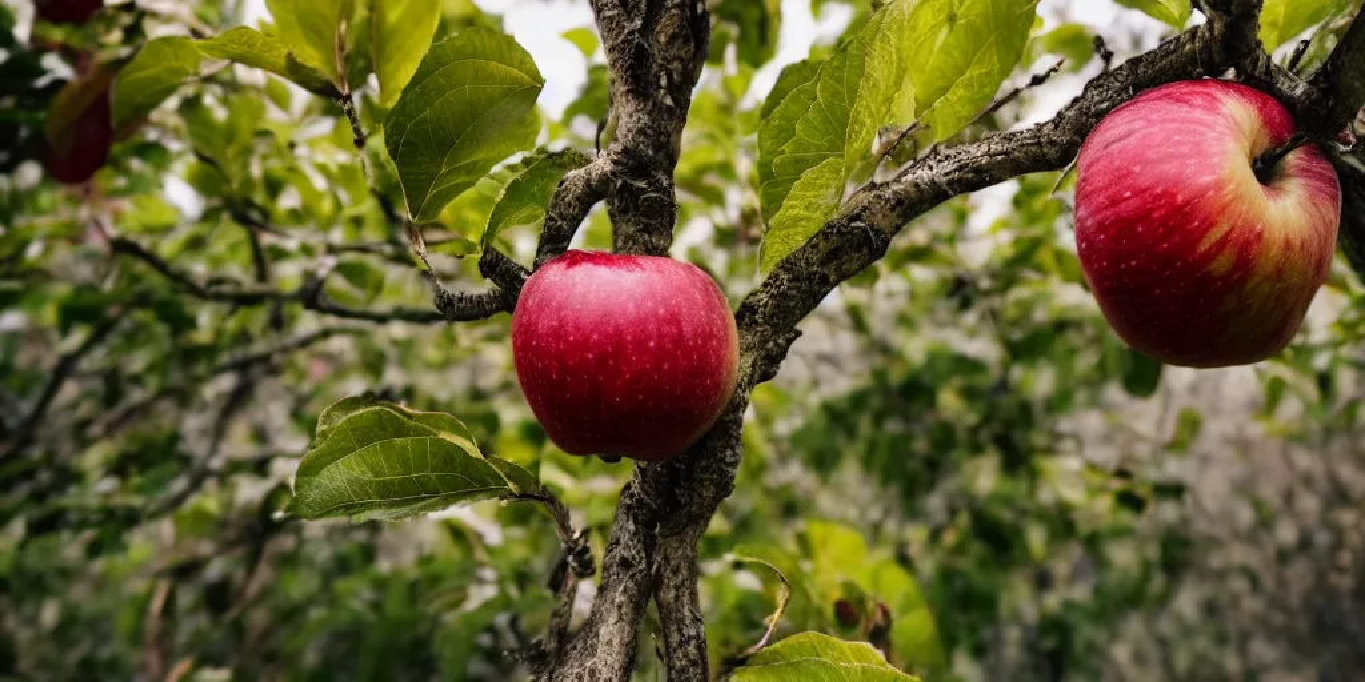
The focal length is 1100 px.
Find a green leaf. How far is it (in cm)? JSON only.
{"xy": [396, 465], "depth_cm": 32.4}
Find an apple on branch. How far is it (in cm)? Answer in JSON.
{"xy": [1204, 224], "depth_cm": 31.4}
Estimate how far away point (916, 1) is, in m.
0.328
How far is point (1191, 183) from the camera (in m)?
0.314
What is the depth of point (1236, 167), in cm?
31.1
